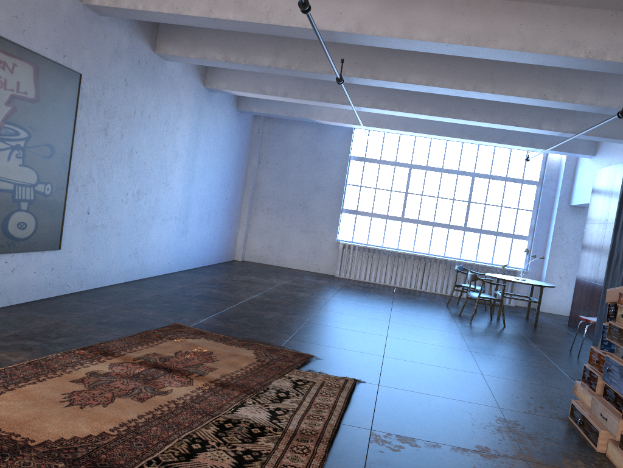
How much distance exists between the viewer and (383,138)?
13.2m

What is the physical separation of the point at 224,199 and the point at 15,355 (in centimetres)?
796

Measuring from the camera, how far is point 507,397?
5.24 m

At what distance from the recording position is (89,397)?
3659mm

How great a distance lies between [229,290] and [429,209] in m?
6.14

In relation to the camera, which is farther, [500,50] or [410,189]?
[410,189]

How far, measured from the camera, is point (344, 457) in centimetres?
339

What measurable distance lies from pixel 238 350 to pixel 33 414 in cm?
225

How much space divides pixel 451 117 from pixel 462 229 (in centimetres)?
421

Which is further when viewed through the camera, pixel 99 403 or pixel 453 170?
pixel 453 170

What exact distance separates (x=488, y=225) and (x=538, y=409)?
8.46 metres

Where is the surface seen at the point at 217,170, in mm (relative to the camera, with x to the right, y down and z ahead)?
(-2468, -1577, 11363)

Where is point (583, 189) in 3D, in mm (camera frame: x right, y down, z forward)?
(5277, -1196, 11407)

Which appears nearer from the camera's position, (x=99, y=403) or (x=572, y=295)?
(x=99, y=403)

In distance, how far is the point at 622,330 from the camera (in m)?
4.12

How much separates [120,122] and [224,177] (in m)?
4.46

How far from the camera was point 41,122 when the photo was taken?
585 cm

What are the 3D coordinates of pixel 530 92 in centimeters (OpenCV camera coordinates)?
(267, -209, 737)

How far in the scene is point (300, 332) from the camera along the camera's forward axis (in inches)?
262

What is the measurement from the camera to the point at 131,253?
8.31 meters

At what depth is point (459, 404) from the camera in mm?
4792

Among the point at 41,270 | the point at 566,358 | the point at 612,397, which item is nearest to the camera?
the point at 612,397

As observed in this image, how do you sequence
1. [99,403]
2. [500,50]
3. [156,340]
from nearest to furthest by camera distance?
[99,403] < [156,340] < [500,50]
